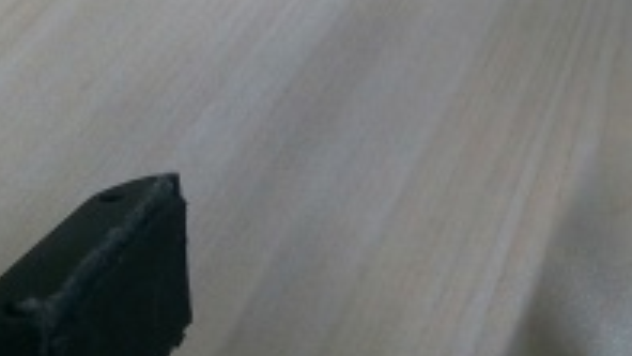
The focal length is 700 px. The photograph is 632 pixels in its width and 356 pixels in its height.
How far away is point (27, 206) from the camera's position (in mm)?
132

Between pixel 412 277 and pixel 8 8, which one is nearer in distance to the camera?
pixel 412 277

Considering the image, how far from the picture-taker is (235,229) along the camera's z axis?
12.9 centimetres

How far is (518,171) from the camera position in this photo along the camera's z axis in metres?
0.134

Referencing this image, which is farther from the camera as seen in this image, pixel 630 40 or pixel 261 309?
pixel 630 40

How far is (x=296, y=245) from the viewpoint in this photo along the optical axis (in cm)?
12.8

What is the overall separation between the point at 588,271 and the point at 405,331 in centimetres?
3.7

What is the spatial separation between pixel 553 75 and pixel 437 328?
2.39 inches

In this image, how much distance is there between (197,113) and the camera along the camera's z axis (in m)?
0.140

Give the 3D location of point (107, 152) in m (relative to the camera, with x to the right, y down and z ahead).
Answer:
(-0.039, -0.005, 0.136)

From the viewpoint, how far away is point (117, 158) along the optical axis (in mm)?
135

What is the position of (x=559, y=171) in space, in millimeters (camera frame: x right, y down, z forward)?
(49, -1, 134)

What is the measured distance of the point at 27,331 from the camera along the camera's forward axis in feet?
0.215

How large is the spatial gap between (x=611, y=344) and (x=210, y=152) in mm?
82

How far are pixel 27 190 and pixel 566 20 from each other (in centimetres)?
11.5

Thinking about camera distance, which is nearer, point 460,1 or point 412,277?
point 412,277

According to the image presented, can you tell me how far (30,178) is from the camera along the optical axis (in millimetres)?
134

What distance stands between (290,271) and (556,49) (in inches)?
2.95

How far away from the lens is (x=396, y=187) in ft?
0.436

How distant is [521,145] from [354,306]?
0.154 ft

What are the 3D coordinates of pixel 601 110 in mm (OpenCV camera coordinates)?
(60, -14, 140)
